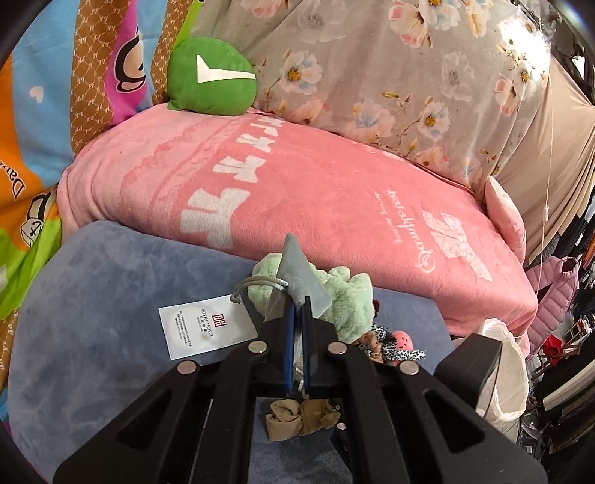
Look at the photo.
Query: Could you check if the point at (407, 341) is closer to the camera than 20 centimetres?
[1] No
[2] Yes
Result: [1] No
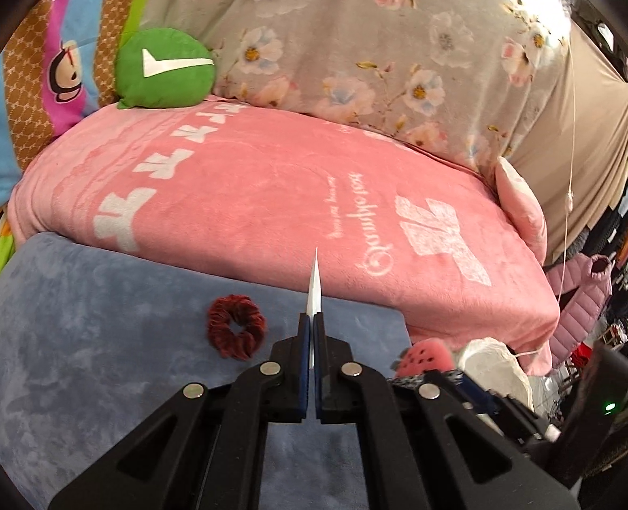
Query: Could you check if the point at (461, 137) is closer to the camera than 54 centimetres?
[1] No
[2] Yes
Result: [1] No
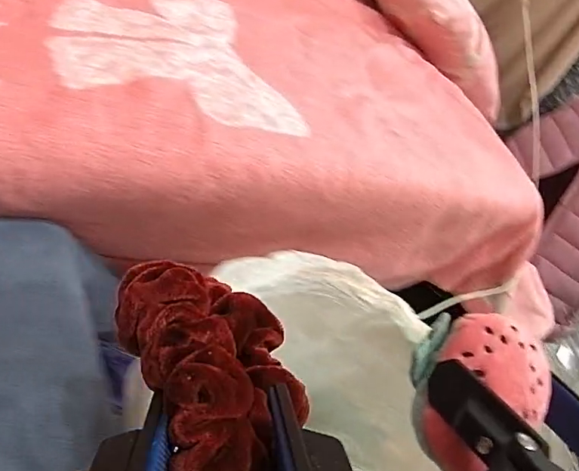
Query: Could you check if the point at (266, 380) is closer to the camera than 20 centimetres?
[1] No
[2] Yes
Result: [2] Yes
